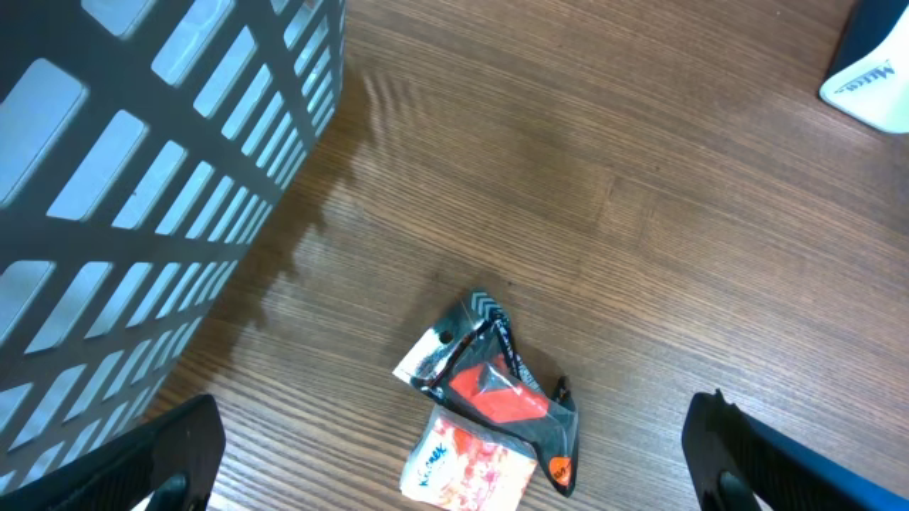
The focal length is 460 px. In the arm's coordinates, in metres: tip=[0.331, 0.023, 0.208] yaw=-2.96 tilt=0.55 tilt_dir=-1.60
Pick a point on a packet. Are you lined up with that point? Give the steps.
Packet: pixel (462, 366)
Where the gripper would land: (412, 330)
Gap right in the image ≈ 0.033 m
Gap up in the image ≈ -0.022 m
Image right, in the arm's axes = (cos(yaw), sin(yaw)) = (cos(-2.96), sin(-2.96)) = (-0.984, -0.181)
Image up, in the arm's axes = (-sin(yaw), cos(yaw)) = (0.181, -0.984)
Move = gap right * image right + gap up * image up = 0.033 * (-0.984, -0.181) + (-0.022) * (0.181, -0.984) = (-0.036, 0.016) m
Target = tip + move = (0.331, 0.023) + (-0.036, 0.016) = (0.295, 0.039) m
Length of the move = sqrt((-0.036)^2 + 0.016^2) = 0.039 m
Lined up (within 0.02 m)? 0.039 >= 0.02, so no
